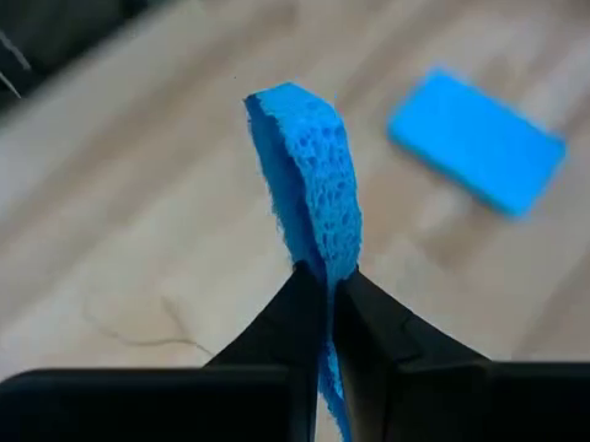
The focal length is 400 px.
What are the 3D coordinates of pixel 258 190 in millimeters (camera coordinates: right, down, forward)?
(-25, -21, 276)

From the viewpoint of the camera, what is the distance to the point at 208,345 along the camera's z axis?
24.2 centimetres

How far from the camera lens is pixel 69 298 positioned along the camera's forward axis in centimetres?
25.4

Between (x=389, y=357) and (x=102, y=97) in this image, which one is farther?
(x=102, y=97)

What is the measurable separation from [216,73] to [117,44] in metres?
0.091

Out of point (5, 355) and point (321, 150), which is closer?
point (321, 150)

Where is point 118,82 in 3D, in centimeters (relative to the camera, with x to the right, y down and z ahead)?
(-13.9, -10.9, 31.3)

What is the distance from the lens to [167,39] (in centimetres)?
32.7

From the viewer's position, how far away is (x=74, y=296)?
254 millimetres

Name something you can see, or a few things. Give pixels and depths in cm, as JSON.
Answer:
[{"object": "sponge", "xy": [314, 161], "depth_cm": 9.3}]

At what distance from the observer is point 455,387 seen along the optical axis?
0.042 m

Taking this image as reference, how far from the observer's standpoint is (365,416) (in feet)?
0.243

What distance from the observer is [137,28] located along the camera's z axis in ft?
1.089

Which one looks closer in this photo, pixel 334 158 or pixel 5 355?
pixel 334 158

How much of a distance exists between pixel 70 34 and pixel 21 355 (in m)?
0.249

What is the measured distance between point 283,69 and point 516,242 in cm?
21.0

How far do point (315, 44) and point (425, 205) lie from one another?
15.8cm

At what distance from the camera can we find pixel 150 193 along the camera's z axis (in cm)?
27.8
